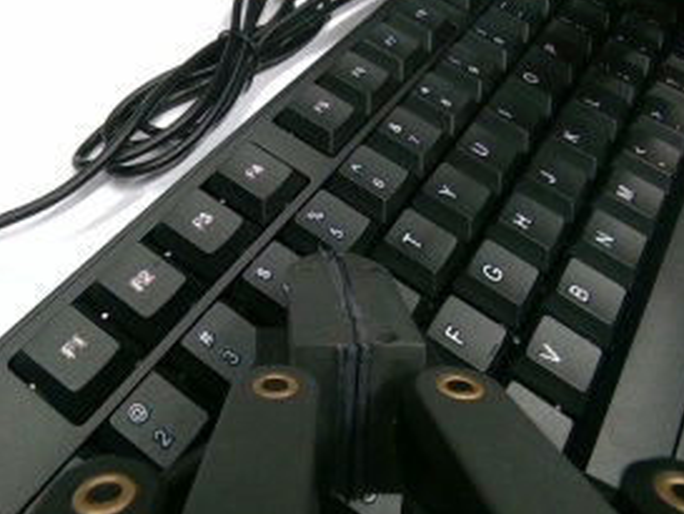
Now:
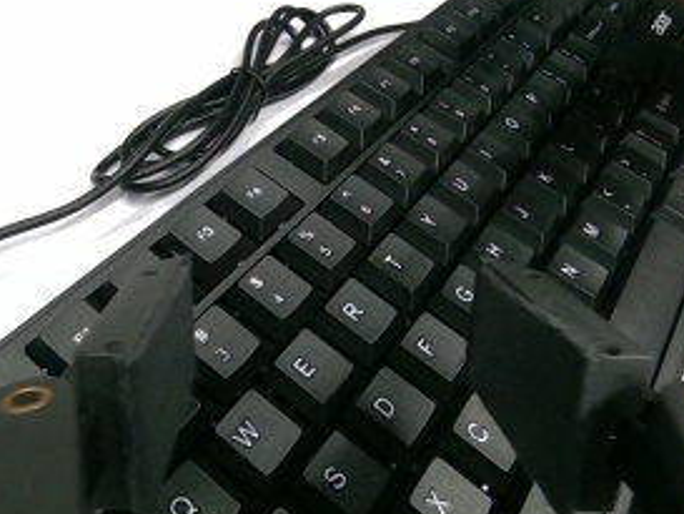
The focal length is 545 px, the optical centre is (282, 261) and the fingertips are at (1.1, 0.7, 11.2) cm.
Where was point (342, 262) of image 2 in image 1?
[355, 244]
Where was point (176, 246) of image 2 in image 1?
[171, 237]
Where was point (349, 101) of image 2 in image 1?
[352, 62]
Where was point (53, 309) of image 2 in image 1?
[38, 316]
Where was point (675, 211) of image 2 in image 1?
out of view
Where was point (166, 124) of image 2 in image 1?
[152, 98]
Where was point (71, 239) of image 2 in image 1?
[54, 233]
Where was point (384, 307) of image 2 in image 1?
[406, 292]
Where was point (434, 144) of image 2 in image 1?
[448, 105]
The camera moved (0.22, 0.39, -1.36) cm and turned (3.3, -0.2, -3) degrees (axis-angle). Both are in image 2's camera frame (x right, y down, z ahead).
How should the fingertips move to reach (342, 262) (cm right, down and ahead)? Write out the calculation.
Same point in image 1: (355, 244)
Lens distortion: small
Corrected for the turn = (355, 244) rotated by (-3.3, 0.2, 3) degrees = (357, 279)
Disparity in y = 279 - 262 = 17 px
Pixels from centre = 279 - 261 = 18 px
Depth = (focal length * move down - pixels from centre * move ahead) / disparity = (545 * 0.39 - 18 * (-1.36)) / 17 = (212.55 - (-24.48)) / 17 = 237.03 / 17 = 13.9 cm
Right of the camera = (x - centre x) * depth / focal length = (342 - 282) * 13.9 / 545 = 1.5 cm
Down from the camera = (y - centre y) * depth / focal length = (262 - 261) * 13.9 / 545 = 0.0 cm
From the fingertips = (right, down, depth) - fingertips = (1.5, 0.0, 13.9) - (1.1, 0.7, 11.2) = (0.4, -0.7, 2.7) cm
Would closing now pinch that exact spot? no
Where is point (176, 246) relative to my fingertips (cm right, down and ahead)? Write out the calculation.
Same point in image 1: (171, 237)
Lens distortion: small
Corrected for the turn = (171, 237) rotated by (-3.3, 0.2, 3) degrees = (174, 263)
Disparity in y = 263 - 246 = 17 px
Pixels from centre = 263 - 261 = 2 px
Depth = (focal length * move down - pixels from centre * move ahead) / disparity = (545 * 0.39 - 2 * (-1.36)) / 17 = (212.55 - (-2.72)) / 17 = 215.27 / 17 = 12.7 cm
Right of the camera = (x - centre x) * depth / focal length = (176 - 282) * 12.7 / 545 = -2.5 cm
Down from the camera = (y - centre y) * depth / focal length = (246 - 261) * 12.7 / 545 = -0.3 cm
From the fingertips = (right, down, depth) - fingertips = (-2.5, -0.3, 12.7) - (1.1, 0.7, 11.2) = (-3.6, -1.0, 1.5) cm
Would closing now pinch that exact spot? no
